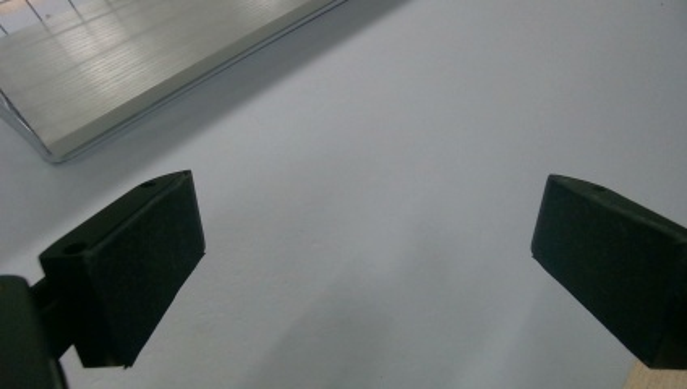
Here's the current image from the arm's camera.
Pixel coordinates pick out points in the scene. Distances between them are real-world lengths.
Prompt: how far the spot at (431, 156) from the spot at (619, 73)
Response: about 0.150 meters

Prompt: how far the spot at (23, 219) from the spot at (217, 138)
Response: about 0.105 meters

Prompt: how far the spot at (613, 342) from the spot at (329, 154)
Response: about 0.150 meters

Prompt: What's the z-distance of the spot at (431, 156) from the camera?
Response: about 0.192 meters

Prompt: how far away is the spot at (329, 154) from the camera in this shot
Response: about 0.196 meters

